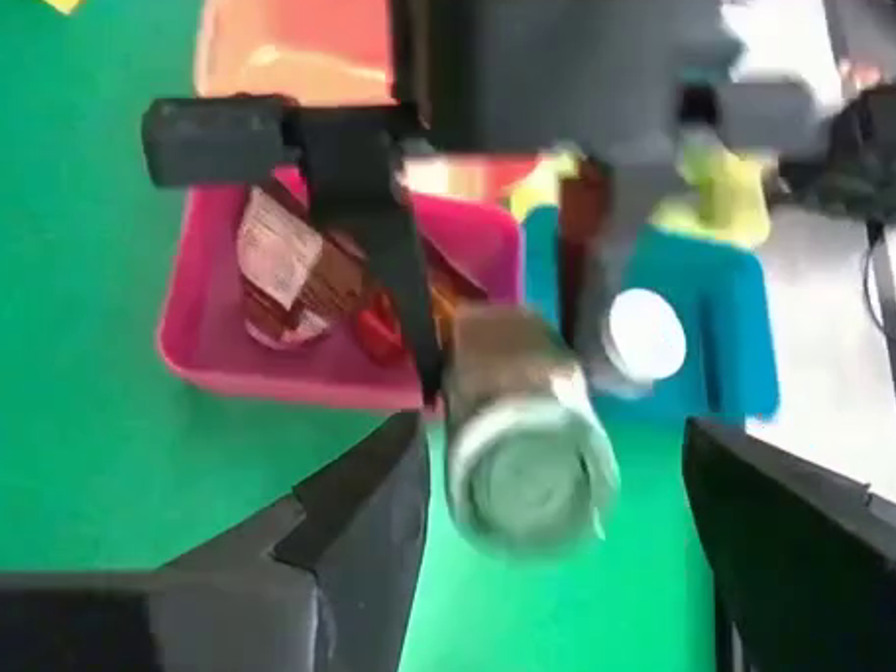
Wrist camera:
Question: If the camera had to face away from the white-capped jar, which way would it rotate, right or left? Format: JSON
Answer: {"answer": "left"}

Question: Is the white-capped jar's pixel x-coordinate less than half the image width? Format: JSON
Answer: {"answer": "no"}

